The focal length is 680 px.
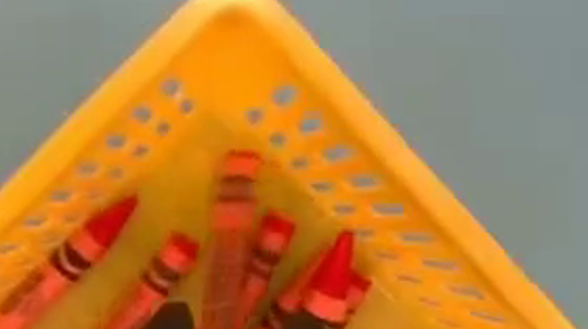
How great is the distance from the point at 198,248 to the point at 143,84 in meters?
0.060

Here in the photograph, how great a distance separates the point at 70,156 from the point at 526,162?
0.353 feet

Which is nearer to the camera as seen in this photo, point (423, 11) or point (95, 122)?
point (95, 122)

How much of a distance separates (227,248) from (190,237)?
10mm

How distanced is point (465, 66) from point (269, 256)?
62mm

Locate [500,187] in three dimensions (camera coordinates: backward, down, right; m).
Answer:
(-0.167, 0.006, 0.046)

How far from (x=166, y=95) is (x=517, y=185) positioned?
8.7cm

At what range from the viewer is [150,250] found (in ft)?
0.517

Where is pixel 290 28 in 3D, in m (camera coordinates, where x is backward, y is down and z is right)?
(-0.108, -0.021, -0.001)

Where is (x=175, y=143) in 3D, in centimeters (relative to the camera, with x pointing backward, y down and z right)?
(-15.7, -0.5, -2.8)

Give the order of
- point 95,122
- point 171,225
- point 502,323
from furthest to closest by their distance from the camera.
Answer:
1. point 171,225
2. point 502,323
3. point 95,122

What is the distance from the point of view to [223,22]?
109 millimetres

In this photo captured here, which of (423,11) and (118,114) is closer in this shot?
(118,114)

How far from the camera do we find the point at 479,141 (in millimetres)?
166

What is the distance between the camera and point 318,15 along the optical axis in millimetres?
162

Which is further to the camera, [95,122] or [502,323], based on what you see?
[502,323]

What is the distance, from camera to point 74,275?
151 mm

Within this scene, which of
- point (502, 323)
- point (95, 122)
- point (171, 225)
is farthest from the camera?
point (171, 225)

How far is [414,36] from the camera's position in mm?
164

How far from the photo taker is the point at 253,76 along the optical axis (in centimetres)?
12.7

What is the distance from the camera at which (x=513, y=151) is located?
0.549 ft

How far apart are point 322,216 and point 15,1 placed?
0.087 m

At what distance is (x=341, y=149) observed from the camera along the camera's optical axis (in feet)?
0.403
